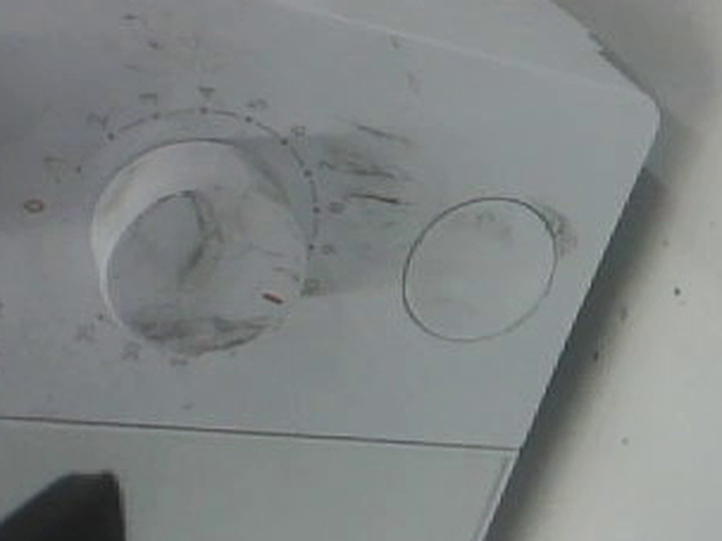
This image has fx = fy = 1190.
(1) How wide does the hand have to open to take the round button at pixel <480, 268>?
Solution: Close to 35 mm.
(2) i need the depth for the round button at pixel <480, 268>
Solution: About 256 mm.
